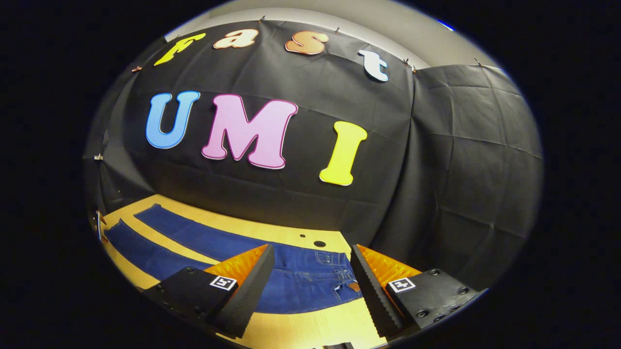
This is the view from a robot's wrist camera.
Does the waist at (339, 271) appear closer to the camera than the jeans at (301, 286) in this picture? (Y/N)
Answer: N.
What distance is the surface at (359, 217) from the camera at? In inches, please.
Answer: 30.1 in.
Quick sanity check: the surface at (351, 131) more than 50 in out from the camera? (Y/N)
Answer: N.
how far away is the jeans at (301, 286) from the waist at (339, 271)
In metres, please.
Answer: 0.159 m.
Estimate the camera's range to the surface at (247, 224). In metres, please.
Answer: 0.630 m.
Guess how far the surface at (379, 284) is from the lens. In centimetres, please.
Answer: 6.9 cm.
